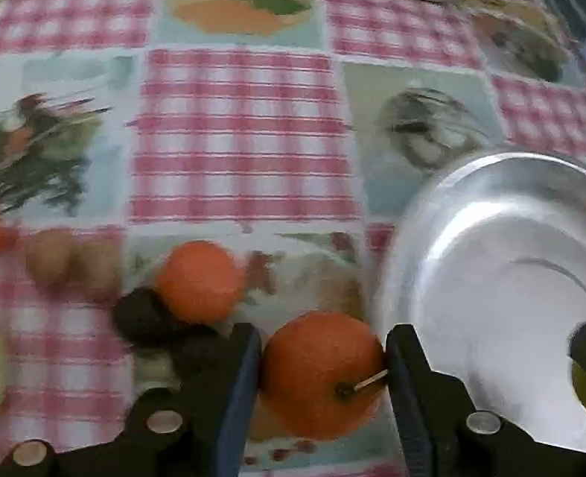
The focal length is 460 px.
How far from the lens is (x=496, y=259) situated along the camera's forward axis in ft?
0.80

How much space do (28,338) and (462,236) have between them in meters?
0.23

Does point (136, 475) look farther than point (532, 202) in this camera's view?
No

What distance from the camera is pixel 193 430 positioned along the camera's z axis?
0.246ft

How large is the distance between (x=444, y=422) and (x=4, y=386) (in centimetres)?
17.7

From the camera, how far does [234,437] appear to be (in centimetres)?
8.2

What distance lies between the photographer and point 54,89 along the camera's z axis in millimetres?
241

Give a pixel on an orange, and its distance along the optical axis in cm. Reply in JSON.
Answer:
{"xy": [322, 384], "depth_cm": 10.3}

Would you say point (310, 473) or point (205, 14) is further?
point (205, 14)

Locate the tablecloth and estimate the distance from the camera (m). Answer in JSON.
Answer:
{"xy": [234, 116], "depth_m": 0.254}

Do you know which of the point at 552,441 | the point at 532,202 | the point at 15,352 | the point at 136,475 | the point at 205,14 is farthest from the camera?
the point at 205,14

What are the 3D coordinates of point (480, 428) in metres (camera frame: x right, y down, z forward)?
(0.032, 0.033, 0.070)

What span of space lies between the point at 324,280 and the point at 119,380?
10.9 cm

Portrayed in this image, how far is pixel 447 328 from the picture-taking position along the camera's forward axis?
0.733 ft

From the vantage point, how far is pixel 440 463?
0.217 feet

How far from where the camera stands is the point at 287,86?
27.0 cm

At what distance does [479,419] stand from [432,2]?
0.37 m

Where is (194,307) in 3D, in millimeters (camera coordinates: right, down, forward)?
(-40, 28, 183)

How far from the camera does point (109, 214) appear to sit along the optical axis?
21.8 centimetres
